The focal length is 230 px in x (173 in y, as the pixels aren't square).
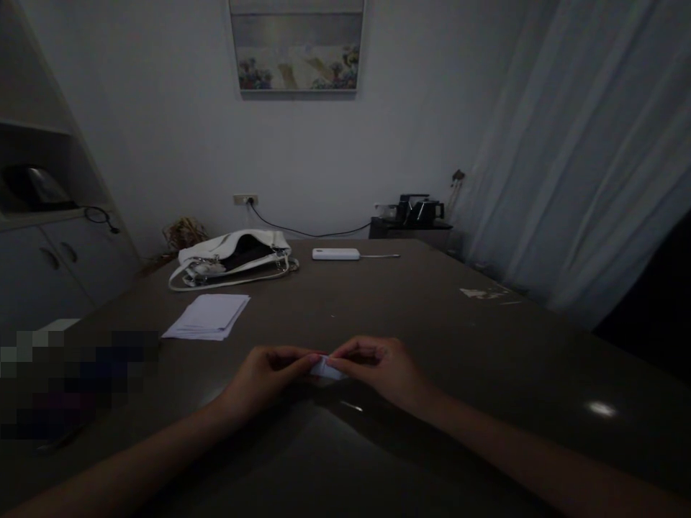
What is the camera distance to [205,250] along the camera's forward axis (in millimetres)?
584

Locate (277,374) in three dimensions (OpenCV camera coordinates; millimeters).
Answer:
(-74, 168, 240)

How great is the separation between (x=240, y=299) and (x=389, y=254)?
522 mm

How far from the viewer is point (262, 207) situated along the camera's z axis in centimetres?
147.4

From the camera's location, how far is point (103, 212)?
93.6cm

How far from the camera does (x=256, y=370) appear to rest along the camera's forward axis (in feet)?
0.753

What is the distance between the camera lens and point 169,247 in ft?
4.403

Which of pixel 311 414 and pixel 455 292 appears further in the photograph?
pixel 455 292

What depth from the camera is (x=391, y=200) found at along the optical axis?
1.598 meters

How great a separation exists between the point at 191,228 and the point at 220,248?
2.674ft

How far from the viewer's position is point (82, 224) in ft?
2.824

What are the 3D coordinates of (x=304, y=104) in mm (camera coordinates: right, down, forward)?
(-224, -1107, 1231)

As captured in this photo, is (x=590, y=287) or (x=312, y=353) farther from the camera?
(x=590, y=287)

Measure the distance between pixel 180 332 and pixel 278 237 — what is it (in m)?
0.415

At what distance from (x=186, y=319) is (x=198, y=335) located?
5.9cm

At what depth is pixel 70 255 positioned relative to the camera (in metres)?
0.841

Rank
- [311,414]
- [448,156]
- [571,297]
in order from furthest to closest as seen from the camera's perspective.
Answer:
[448,156] > [571,297] > [311,414]

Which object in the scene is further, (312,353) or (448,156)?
(448,156)

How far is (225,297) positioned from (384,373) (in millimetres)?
373

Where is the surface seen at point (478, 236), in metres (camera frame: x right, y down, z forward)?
(0.806, -0.187, 1.582)

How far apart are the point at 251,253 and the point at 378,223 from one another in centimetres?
110.5

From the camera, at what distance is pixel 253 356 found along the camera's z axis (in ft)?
0.783

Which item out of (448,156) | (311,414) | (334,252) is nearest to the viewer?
(311,414)
